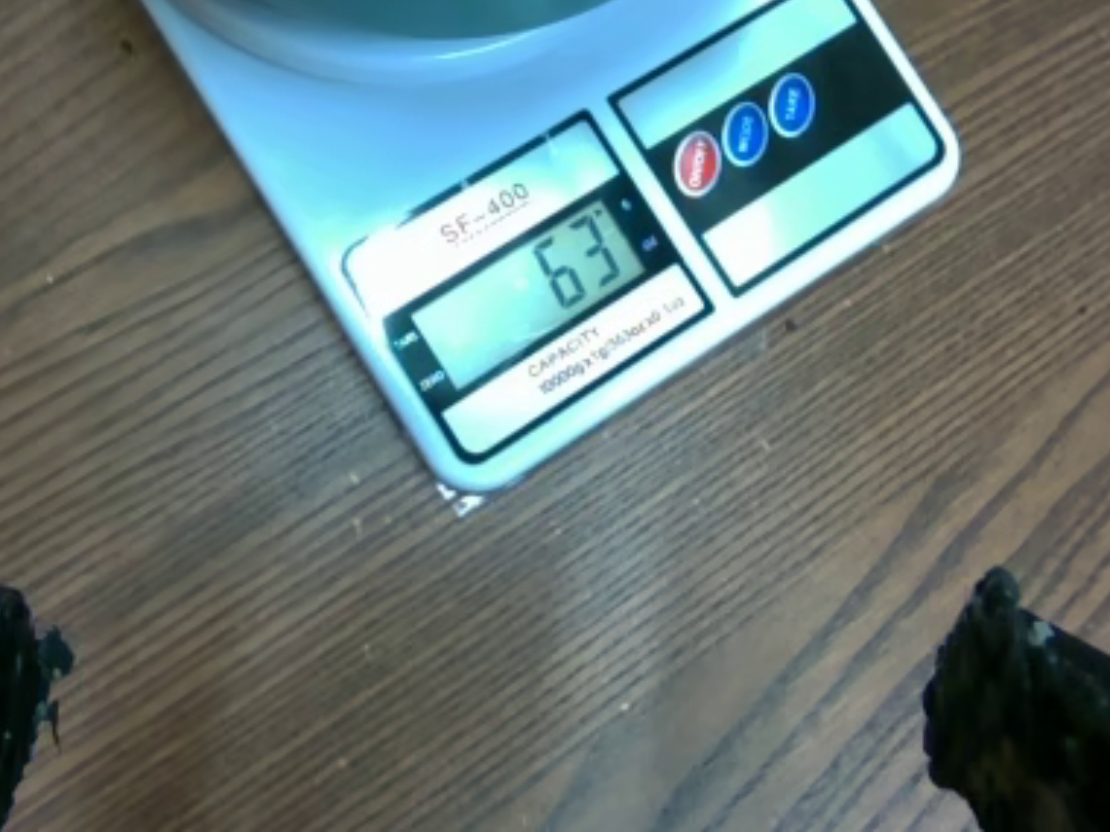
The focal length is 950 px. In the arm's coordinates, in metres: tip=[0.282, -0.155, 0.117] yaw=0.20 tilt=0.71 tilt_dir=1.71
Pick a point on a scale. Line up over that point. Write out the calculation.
Scale: pixel (559, 191)
Where the gripper would land: (472, 594)
Offset right in the image ≈ 0.017 m
Offset up in the image ≈ 0.090 m
Image right, in the arm's axes = (cos(yaw), sin(yaw)) = (cos(0.20), sin(0.20)) = (0.980, 0.199)
Image up, in the arm's axes = (-sin(yaw), cos(yaw)) = (-0.199, 0.980)
Move = offset right * image right + offset up * image up = 0.017 * (0.980, 0.199) + 0.090 * (-0.199, 0.980) = (-0.001, 0.092) m
Goal = tip + move = (0.282, -0.155) + (-0.001, 0.092) = (0.281, -0.063) m
Length of the move = sqrt((-0.001)^2 + 0.092^2) = 0.092 m
Lined up already (within 0.02 m)? 0.092 >= 0.02, so no
